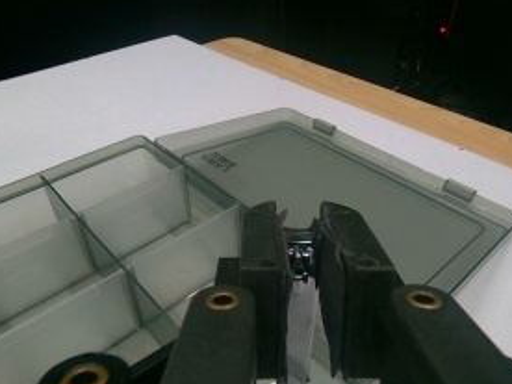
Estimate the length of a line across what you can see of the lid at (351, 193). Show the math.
True size ≈ 22.5 cm
Edges: (209, 128), (485, 255)
Apparent size = sqrt((485 - 209)^2 + (255 - 128)^2) = 304 px
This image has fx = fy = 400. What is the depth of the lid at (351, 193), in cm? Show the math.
Distance = focal length * true size / apparent size = 400 * 22.5 / 304 = 29.6 cm
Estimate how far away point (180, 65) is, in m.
0.46
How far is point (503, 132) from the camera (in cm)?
38.2
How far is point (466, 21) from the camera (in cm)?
159.7
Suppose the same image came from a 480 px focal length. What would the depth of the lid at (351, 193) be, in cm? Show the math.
Distance = focal length * true size / apparent size = 480 * 22.5 / 304 = 35.5 cm
